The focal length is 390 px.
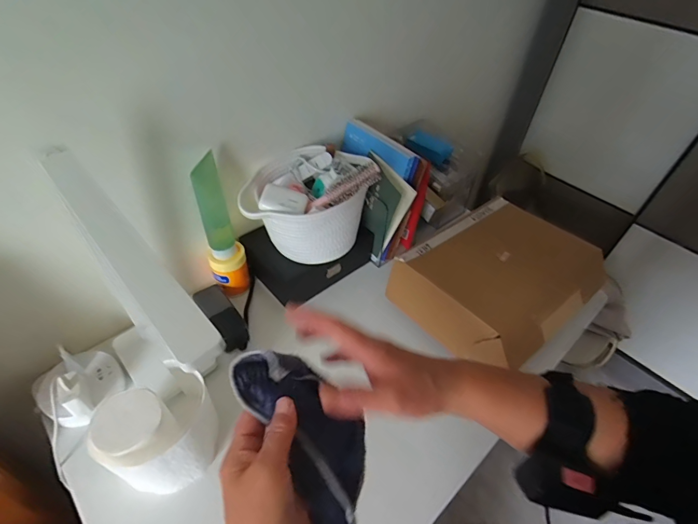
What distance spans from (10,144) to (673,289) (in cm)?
176.8

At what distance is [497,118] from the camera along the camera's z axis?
61.49 inches

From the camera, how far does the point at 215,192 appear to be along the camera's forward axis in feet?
2.188

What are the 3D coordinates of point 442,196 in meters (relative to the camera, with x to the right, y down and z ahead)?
(0.228, -0.160, 0.940)

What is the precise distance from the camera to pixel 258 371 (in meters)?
0.330

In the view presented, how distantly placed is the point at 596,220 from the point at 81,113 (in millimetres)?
1516

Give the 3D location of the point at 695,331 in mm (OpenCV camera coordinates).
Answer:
(1215, 243, 1354)

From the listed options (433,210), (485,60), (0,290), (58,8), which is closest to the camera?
(58,8)

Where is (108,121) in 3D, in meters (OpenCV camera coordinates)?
(-0.348, -0.203, 0.558)

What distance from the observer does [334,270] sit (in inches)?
32.11

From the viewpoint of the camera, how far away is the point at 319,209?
665mm

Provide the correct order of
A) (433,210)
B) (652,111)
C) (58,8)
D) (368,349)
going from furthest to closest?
1. (652,111)
2. (433,210)
3. (58,8)
4. (368,349)

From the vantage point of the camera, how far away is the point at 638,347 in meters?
1.487

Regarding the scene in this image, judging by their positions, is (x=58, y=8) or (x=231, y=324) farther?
(x=231, y=324)

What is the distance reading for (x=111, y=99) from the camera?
1.818 ft

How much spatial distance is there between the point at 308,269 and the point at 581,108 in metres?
1.154

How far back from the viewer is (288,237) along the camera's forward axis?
71.5cm

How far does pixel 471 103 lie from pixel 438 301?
1.123 m

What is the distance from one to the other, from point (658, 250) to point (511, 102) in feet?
2.388

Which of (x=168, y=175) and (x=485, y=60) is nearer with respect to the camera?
(x=168, y=175)

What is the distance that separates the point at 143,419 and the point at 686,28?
1518 mm

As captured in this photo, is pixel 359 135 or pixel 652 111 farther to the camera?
pixel 652 111

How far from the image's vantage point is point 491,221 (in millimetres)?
878
